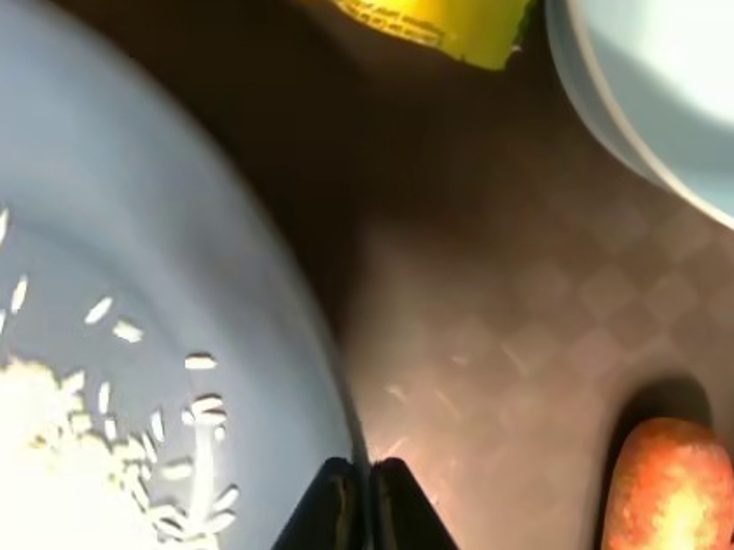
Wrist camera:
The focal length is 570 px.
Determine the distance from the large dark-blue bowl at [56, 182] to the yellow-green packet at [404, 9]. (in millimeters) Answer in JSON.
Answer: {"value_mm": 92}
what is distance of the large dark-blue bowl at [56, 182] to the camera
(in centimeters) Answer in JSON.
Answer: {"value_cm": 13.7}
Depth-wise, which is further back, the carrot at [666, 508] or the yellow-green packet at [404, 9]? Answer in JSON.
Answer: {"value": "carrot"}
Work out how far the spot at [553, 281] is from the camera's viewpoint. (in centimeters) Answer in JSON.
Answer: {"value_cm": 15.3}
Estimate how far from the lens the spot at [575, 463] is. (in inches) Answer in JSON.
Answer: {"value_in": 6.3}
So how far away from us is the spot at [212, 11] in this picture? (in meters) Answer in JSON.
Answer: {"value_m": 0.143}
